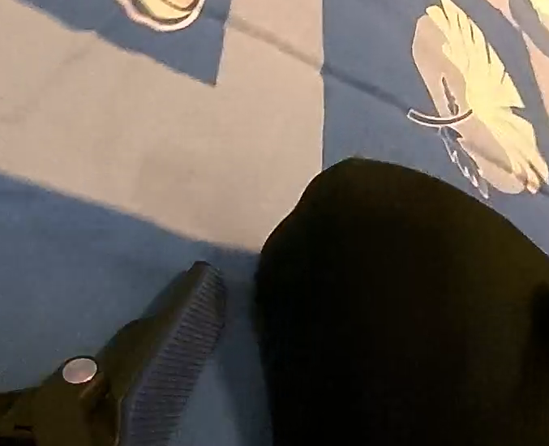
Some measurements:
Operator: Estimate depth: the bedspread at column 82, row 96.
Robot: 11.6 cm.
